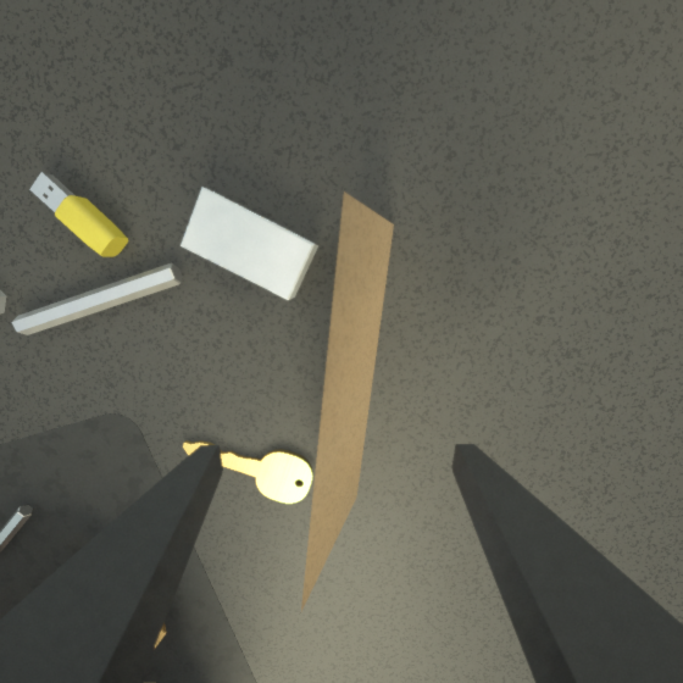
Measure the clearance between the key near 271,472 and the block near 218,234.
About 6.6cm.

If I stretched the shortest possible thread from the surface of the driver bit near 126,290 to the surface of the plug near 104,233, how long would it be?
About 0.9cm.

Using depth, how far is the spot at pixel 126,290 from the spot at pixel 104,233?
About 2.1cm.

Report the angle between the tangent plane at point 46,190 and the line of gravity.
About 90°.

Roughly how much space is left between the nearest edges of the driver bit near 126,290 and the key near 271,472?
About 6.2cm.

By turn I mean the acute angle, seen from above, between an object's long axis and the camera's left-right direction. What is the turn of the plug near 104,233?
About 44°.

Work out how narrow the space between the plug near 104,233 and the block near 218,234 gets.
About 2.6cm.

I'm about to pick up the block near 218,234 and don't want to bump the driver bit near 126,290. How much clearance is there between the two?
About 1.0cm.

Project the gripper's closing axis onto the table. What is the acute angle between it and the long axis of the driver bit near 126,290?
About 18°.

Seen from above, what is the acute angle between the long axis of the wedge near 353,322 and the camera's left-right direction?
About 84°.

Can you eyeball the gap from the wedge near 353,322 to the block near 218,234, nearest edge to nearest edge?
About 1.1cm.

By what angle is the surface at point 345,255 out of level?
About 74°.

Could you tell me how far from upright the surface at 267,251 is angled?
About 90°.

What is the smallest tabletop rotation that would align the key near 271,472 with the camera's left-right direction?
About 18°.

